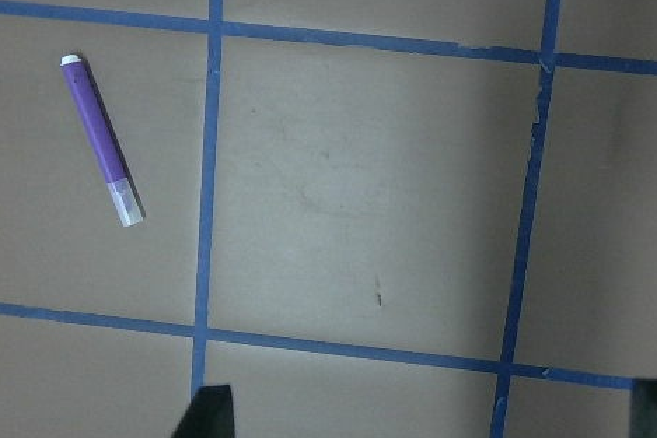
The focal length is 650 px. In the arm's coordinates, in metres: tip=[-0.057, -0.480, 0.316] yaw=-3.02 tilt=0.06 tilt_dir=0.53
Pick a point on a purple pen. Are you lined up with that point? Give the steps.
Purple pen: at (76, 76)
Spot straight below the gripper: (422, 180)
Gap right in the image ≈ -0.251 m
Gap up in the image ≈ 0.082 m
Image right, in the arm's axes = (cos(yaw), sin(yaw)) = (cos(-3.02), sin(-3.02)) = (-0.993, -0.121)
Image up, in the arm's axes = (-sin(yaw), cos(yaw)) = (0.121, -0.993)
Move = gap right · image right + gap up · image up = -0.251 · (-0.993, -0.121) + 0.082 · (0.121, -0.993) = (0.259, -0.051) m
Goal = tip + move = (-0.057, -0.480) + (0.259, -0.051) = (0.202, -0.531) m
Length of the move = √(0.259² + (-0.051)²) = 0.264 m
Lined up (within 0.02 m)? 0.264 ≥ 0.02, so no
